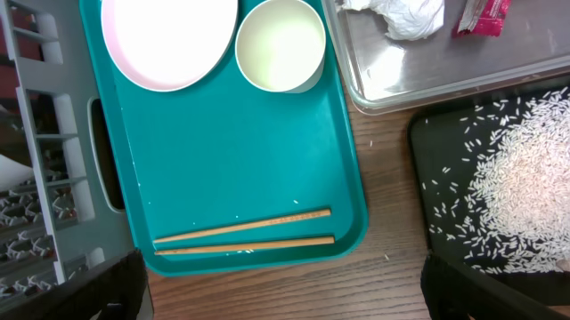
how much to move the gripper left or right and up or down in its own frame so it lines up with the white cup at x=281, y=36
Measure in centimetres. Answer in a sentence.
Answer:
To line the gripper up with the white cup at x=281, y=36 in its own frame, it should move 0.2 centimeters to the left and 6.5 centimeters up.
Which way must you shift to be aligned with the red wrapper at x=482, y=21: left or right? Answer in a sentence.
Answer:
Relative to the end effector, the red wrapper at x=482, y=21 falls on the right.
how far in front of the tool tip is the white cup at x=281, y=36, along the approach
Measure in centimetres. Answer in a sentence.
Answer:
The forward distance from the fingertips along the approach axis to the white cup at x=281, y=36 is 19.0 centimeters.
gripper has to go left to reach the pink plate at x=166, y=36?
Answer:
yes
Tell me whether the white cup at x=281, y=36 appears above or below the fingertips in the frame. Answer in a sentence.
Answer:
In the frame, the white cup at x=281, y=36 is above the fingertips.
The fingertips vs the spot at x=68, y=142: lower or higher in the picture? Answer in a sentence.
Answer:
In the picture, the fingertips appear lower than the spot at x=68, y=142.
